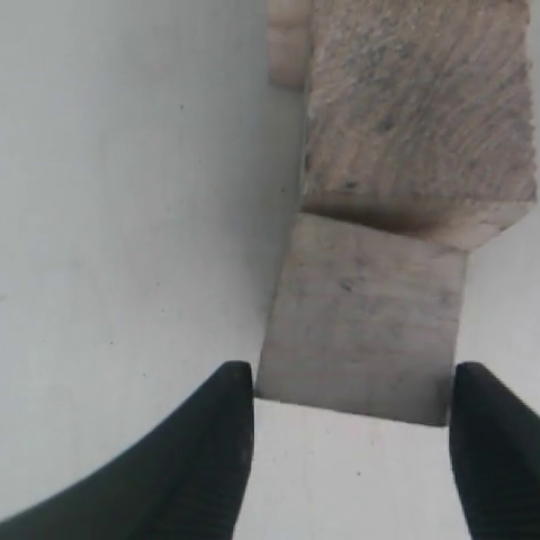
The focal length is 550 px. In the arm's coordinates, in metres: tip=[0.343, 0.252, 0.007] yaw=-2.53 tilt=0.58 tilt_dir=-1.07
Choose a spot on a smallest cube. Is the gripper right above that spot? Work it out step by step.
Smallest cube: at (363, 339)
Where the gripper would land: (348, 395)
Gap right in the picture ≈ 0.002 m
Gap up in the picture ≈ 0.012 m
Picture right, in the arm's axes = (cos(yaw), sin(yaw)) = (cos(-2.53), sin(-2.53)) = (-0.819, -0.574)
Picture up, in the arm's axes = (-sin(yaw), cos(yaw)) = (0.574, -0.819)
Move = gap right × picture right + gap up × picture up = 0.002 × (-0.819, -0.574) + 0.012 × (0.574, -0.819) = (0.005, -0.011) m
New position = tip + move = (0.343, 0.252) + (0.005, -0.011) = (0.348, 0.241) m
Distance to move = √(0.005² + (-0.011)²) = 0.012 m
Lined up (within 0.02 m)? 0.012 < 0.02, so yes
